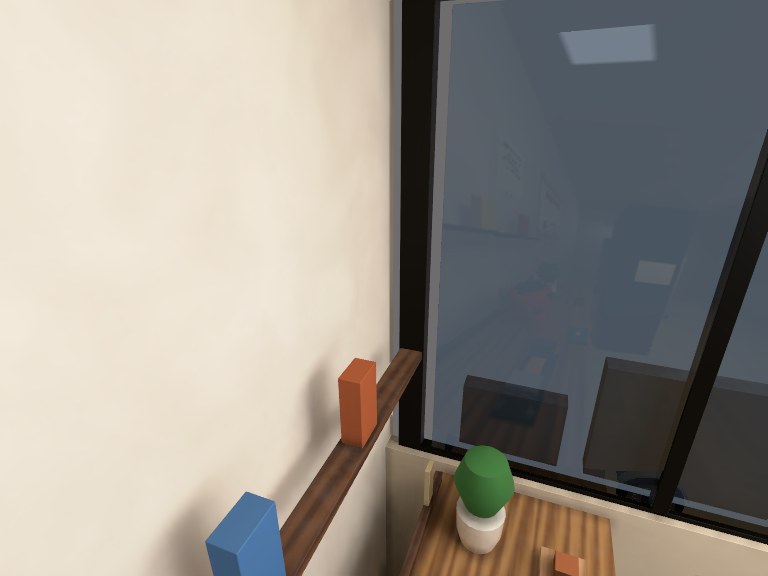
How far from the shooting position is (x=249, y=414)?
2.994 feet

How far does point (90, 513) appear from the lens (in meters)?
0.594

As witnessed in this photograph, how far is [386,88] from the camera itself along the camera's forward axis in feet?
4.482

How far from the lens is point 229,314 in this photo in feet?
2.654

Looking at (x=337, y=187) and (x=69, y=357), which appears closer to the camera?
(x=69, y=357)

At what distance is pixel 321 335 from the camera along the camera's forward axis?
1176 mm

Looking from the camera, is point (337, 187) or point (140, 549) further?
point (337, 187)

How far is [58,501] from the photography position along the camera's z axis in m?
0.549

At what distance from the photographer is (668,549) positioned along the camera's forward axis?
1583 millimetres

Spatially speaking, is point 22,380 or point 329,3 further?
point 329,3

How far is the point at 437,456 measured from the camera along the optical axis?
1848 millimetres

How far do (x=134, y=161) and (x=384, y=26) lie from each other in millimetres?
988

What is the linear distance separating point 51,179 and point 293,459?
86.1cm

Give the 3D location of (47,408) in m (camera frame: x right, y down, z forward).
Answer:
(-0.404, 0.145, 0.521)

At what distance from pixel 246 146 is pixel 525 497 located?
163.9cm

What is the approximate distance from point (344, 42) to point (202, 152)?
58.0 centimetres

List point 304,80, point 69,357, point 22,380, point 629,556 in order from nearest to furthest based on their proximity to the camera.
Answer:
1. point 22,380
2. point 69,357
3. point 304,80
4. point 629,556

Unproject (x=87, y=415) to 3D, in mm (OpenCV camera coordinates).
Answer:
(-390, 168, 570)

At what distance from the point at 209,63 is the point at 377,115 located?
0.716 meters

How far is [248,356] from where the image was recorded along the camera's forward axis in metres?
0.882

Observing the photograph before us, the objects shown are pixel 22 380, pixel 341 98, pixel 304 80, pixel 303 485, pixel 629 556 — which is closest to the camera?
pixel 22 380

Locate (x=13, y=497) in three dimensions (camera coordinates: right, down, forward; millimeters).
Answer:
(-426, 241, 499)

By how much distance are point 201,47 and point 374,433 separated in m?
0.936
